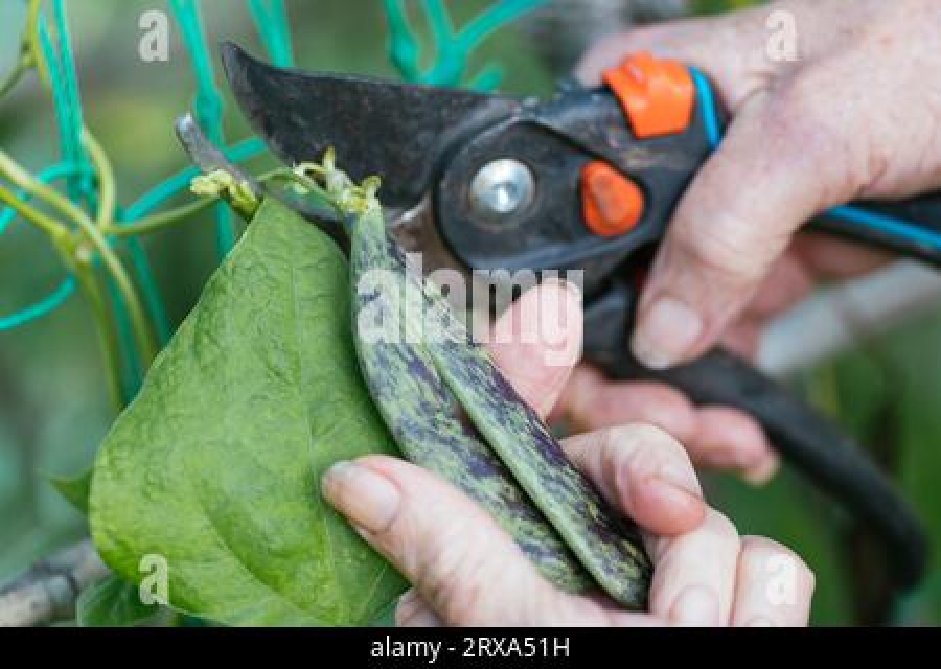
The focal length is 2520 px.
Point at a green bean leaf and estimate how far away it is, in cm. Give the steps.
Location: (249, 448)
Endpoints: (228, 624), (279, 205)
Apparent size = √((279 − 228)² + (624 − 205)²) = 422 px
Actual size ≈ 8.4 cm
Distance from the camera = focal length × actual size / apparent size = 2520 × 8.4 / 422 = 50.2 cm
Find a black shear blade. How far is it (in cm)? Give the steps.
Location: (358, 120)
Endpoints: (235, 97), (509, 113)
Apparent size = √((509 − 235)² + (113 − 97)²) = 274 px
Actual size ≈ 6.4 cm
Distance from the camera = focal length × actual size / apparent size = 2520 × 6.4 / 274 = 58.9 cm
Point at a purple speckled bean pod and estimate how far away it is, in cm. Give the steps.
Location: (482, 425)
Endpoints: (352, 245), (628, 605)
Apparent size = √((628 − 352)² + (605 − 245)²) = 454 px
Actual size ≈ 9.0 cm
Distance from the camera = focal length × actual size / apparent size = 2520 × 9.0 / 454 = 50.0 cm
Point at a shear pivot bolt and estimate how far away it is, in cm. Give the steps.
Location: (502, 189)
Endpoints: (471, 208), (530, 170)
Apparent size = √((530 − 471)² + (208 − 170)²) = 70 px
Actual size ≈ 1.7 cm
Distance from the camera = focal length × actual size / apparent size = 2520 × 1.7 / 70 = 61.2 cm
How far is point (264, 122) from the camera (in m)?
0.569
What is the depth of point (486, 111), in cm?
61.4
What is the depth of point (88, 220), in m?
0.578
